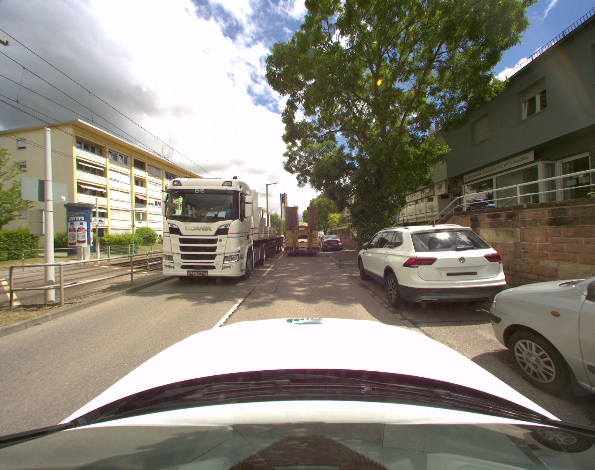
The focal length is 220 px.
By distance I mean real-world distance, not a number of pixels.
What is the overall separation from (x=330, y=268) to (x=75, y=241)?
63.7ft

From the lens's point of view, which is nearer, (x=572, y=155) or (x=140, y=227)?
(x=572, y=155)

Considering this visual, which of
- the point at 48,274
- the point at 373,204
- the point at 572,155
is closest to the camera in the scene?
the point at 48,274

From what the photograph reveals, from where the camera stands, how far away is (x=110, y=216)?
2947 cm

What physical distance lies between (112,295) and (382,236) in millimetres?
6902

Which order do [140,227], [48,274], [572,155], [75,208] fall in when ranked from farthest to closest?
[140,227], [75,208], [572,155], [48,274]

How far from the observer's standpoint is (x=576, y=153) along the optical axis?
27.3 ft

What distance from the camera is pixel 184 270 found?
22.7 feet

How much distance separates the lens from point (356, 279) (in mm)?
7490

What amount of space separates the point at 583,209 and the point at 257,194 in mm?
9181

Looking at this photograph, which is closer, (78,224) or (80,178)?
(78,224)

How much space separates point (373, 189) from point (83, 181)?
32.9m

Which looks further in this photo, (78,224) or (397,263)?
(78,224)

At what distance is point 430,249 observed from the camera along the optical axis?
395 centimetres

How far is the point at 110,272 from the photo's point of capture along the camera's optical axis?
1012 centimetres

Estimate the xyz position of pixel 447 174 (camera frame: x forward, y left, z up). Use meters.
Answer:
(13.98, -9.13, 3.67)

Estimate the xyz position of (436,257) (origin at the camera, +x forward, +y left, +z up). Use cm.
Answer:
(380, -230, -40)

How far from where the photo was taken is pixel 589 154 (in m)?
7.81

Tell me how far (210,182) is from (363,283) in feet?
18.9

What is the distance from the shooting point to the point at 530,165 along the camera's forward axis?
9.49 metres

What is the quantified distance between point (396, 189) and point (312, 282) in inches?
272

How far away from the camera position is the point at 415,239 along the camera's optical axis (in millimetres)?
4193

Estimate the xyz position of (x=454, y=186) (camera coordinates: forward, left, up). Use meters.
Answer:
(14.64, -10.06, 3.04)
